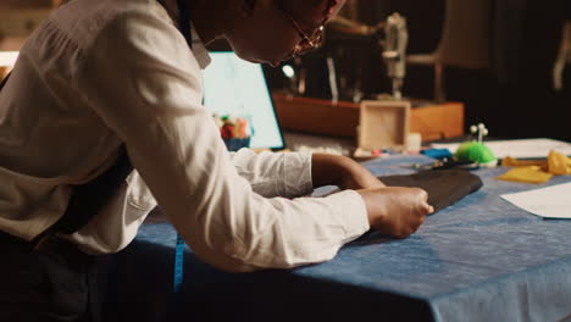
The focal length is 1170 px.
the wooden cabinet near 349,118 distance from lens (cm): 294.0
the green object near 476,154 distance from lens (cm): 227.8
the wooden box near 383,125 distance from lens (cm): 265.9
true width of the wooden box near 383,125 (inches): 5.2
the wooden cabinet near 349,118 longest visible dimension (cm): 48.0
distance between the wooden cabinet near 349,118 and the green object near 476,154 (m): 0.701
